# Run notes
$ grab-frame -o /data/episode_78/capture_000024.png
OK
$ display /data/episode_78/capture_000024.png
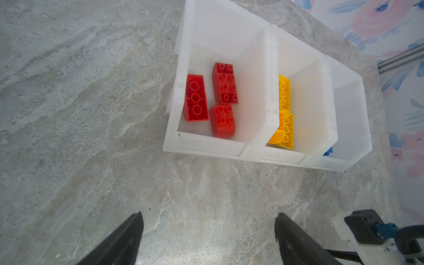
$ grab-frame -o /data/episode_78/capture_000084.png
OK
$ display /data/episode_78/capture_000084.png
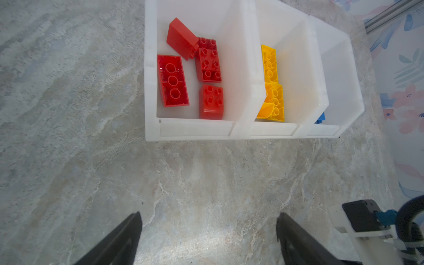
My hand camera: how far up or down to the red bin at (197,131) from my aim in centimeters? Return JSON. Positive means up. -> {"up_cm": 1.2}
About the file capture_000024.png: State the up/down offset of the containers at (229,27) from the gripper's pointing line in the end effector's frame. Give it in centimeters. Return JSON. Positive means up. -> {"up_cm": 12.2}
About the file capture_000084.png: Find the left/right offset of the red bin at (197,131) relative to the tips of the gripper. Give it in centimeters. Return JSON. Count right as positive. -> {"right_cm": -1.2}
